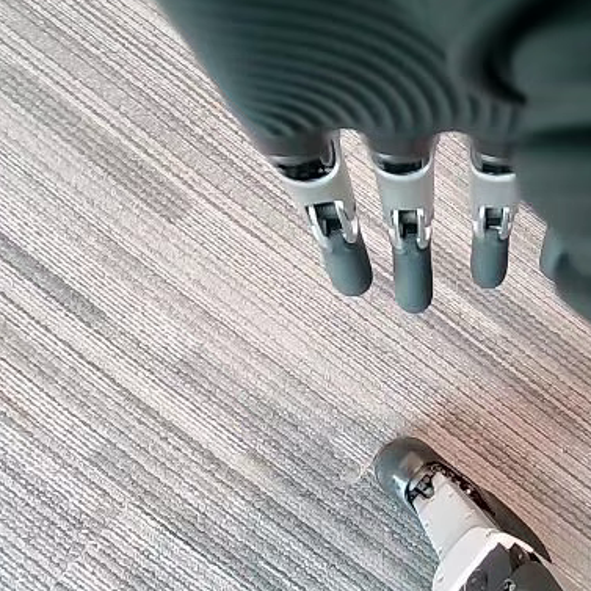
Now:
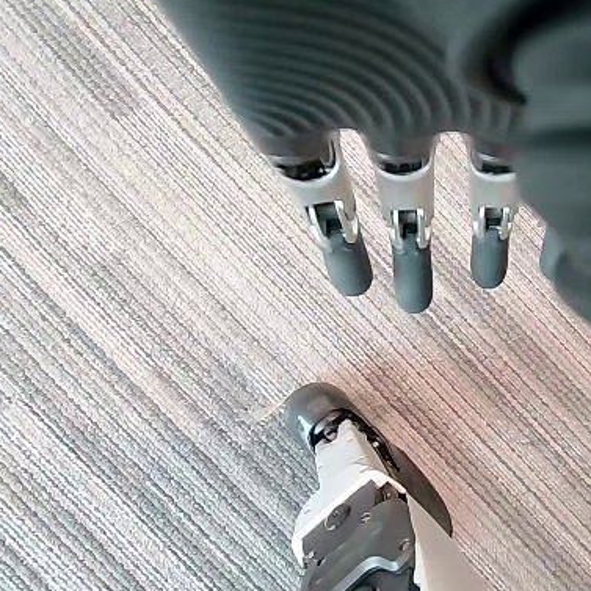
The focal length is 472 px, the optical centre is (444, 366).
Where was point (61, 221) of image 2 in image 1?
[140, 327]
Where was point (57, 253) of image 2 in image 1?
[141, 358]
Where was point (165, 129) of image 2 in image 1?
[218, 224]
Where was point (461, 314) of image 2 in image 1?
[519, 347]
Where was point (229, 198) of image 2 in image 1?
[287, 277]
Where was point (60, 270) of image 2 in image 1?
[147, 373]
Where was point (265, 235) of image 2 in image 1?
[326, 306]
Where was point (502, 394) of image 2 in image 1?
[573, 419]
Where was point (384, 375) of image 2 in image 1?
[458, 420]
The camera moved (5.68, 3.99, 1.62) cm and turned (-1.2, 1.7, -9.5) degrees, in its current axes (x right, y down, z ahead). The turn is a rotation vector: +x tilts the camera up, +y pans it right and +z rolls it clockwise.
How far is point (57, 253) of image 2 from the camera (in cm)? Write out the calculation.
Same point in image 1: (141, 358)
Lens distortion: small
Corrected for the turn = (141, 358) rotated by (1.2, -1.7, 9.5) degrees = (127, 296)
Disparity in x = 127 - 57 = 70 px
Pixels from centre = 127 - 444 = -317 px
Depth = (focal length * move right - pixels from centre * move ahead) / disparity = (472 * 5.68 - (-317) * 1.62) / 70 = (2680.96 - (-513.54)) / 70 = 3194.5 / 70 = 45.6 cm
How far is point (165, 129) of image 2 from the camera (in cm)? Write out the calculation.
Same point in image 1: (218, 224)
Lens distortion: small
Corrected for the turn = (218, 224) rotated by (1.2, -1.7, 9.5) degrees = (227, 174)
Disparity in x = 227 - 165 = 62 px
Pixels from centre = 227 - 444 = -217 px
Depth = (focal length * move right - pixels from centre * move ahead) / disparity = (472 * 5.68 - (-217) * 1.62) / 62 = (2680.96 - (-351.54)) / 62 = 3032.5 / 62 = 48.9 cm
